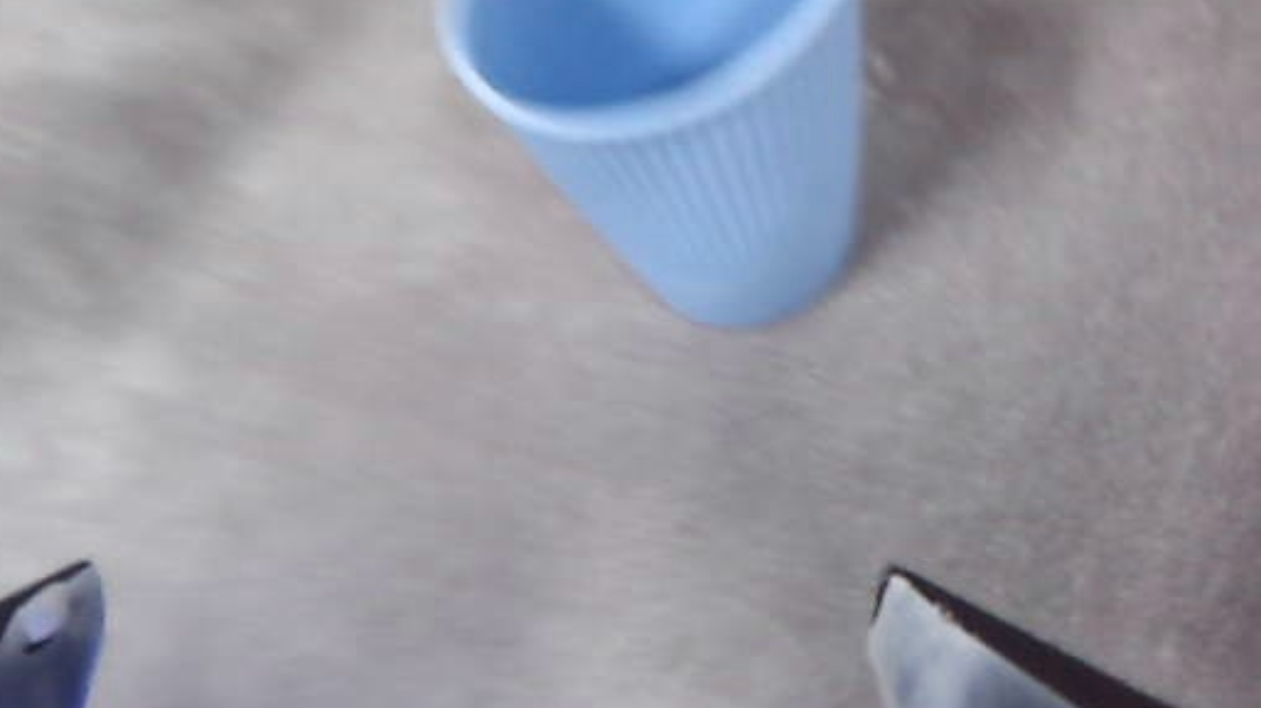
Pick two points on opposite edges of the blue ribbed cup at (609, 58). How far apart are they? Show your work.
Actual span ~ 8.0 cm
Edges: (447, 57), (858, 62)
Span in pixels = sqrt((858 - 447)**2 + (62 - 57)**2) = 411 px
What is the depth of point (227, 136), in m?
0.40
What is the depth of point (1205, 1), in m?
0.28
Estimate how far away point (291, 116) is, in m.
0.39
